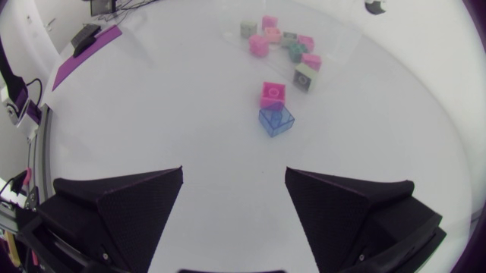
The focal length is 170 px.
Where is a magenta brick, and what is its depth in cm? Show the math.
Position in the image: (272, 97)
Edge pixels: (261, 94), (284, 97)
Apparent size = √((284 − 261)² + (97 − 94)²) = 23 px
Actual size ≈ 3.1 cm
Distance from the camera = focal length × actual size / apparent size = 170 × 3.1 / 23 = 22.9 cm
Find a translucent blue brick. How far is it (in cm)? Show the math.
Position in the image: (277, 120)
Edge pixels: (263, 124), (288, 112)
Apparent size = √((288 − 263)² + (124 − 112)²) = 28 px
Actual size ≈ 3.4 cm
Distance from the camera = focal length × actual size / apparent size = 170 × 3.4 / 28 = 20.6 cm
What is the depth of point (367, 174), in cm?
17.3
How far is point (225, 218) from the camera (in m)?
0.162
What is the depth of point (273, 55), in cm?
29.8
